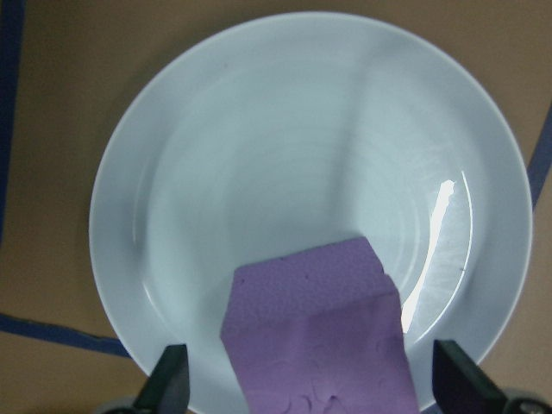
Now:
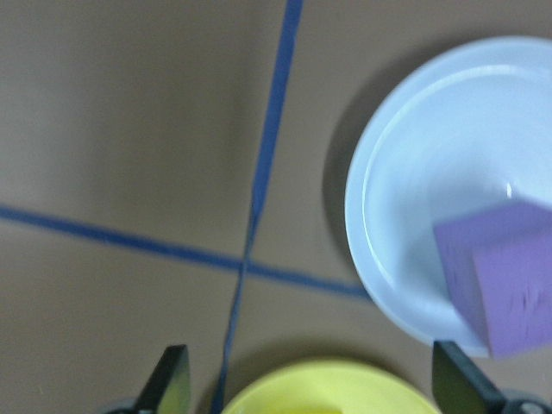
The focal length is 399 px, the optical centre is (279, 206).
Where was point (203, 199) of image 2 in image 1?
out of view
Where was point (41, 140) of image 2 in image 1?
out of view
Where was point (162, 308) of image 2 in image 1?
out of view
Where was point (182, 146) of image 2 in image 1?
out of view
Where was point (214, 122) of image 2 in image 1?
out of view
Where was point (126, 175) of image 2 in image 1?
out of view
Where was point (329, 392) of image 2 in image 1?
out of view
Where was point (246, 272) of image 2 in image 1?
out of view
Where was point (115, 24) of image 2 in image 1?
out of view
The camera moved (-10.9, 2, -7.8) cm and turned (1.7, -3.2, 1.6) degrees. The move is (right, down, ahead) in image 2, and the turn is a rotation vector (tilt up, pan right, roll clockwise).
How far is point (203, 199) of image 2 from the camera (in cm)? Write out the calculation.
In image 1: out of view, so can't triangulate
Depth by eye ≈ 27.5 cm
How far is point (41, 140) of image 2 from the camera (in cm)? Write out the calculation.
In image 1: out of view, so can't triangulate
Depth by eye ≈ 26.9 cm
